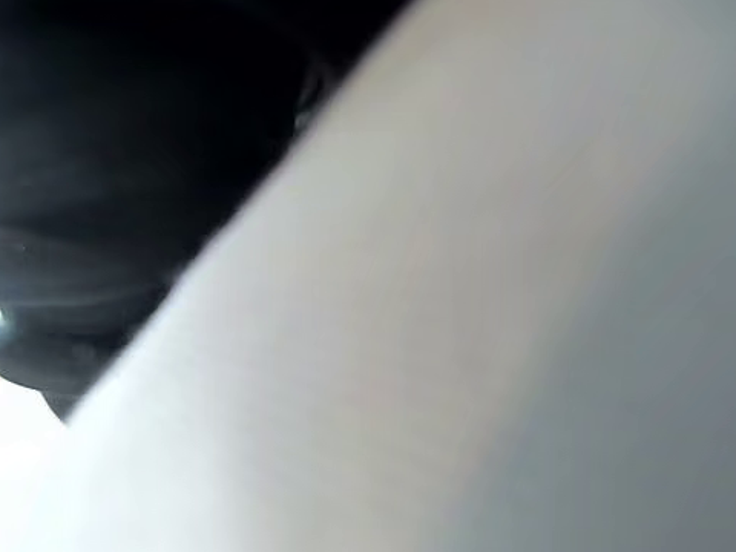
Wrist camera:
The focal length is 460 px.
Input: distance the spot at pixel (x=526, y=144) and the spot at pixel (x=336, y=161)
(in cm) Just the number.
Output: 3.3
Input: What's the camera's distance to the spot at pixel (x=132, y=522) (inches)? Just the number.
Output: 2.4
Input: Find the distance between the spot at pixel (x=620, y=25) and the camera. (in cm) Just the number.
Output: 8.1
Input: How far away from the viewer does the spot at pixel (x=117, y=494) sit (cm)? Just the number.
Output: 5.7
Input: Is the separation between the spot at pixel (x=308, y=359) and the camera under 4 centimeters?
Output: nope
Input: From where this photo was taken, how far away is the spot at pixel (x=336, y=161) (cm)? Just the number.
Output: 8.8
